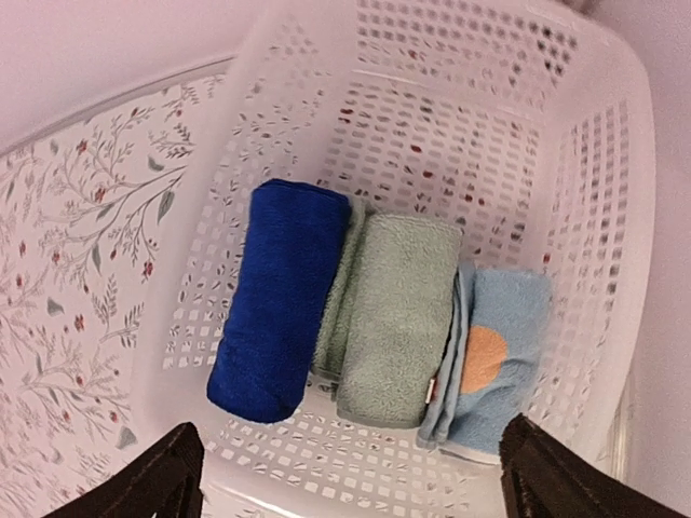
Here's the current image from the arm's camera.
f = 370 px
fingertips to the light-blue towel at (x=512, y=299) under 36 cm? Yep
